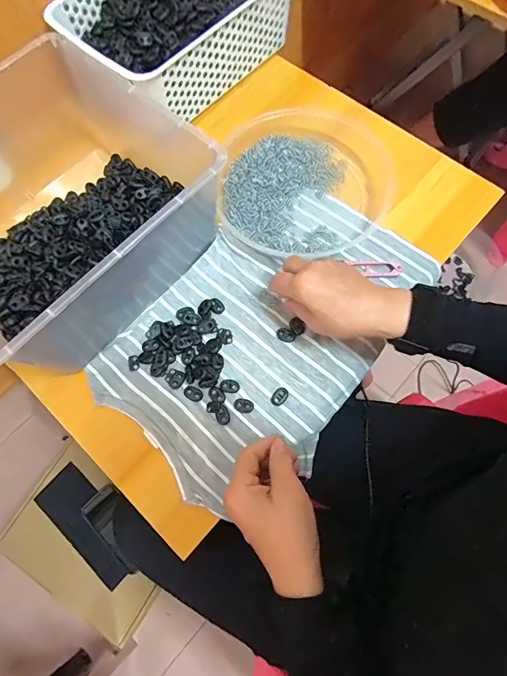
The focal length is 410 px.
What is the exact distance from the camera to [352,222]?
1.776 feet

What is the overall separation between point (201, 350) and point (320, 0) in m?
0.961

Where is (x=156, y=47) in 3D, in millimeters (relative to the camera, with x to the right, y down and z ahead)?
(-134, -402, 574)

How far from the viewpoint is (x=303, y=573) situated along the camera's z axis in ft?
1.035

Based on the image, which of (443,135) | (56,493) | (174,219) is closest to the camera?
(174,219)

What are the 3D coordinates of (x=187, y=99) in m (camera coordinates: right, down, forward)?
(-0.091, -0.332, 0.577)

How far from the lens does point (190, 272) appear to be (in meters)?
0.522

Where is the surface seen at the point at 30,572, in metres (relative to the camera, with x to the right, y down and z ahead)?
(-0.439, 0.461, 0.820)

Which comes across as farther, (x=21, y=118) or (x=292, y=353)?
(x=21, y=118)

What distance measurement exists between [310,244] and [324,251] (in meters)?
0.023

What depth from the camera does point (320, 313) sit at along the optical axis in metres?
0.411

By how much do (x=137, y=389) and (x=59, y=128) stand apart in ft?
1.319

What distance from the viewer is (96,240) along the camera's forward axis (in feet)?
1.648

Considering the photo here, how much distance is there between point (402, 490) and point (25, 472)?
3.112 feet

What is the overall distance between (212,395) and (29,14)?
22.13 inches

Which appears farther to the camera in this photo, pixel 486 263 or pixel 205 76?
pixel 486 263

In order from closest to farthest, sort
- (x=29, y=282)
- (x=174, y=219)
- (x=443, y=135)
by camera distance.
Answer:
(x=29, y=282) < (x=174, y=219) < (x=443, y=135)

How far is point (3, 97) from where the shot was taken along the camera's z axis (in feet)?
1.832

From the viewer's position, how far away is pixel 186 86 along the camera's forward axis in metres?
0.560

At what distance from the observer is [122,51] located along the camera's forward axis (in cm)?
57.8

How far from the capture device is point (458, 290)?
1056mm

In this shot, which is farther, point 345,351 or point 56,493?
point 56,493

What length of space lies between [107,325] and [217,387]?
15.4 cm
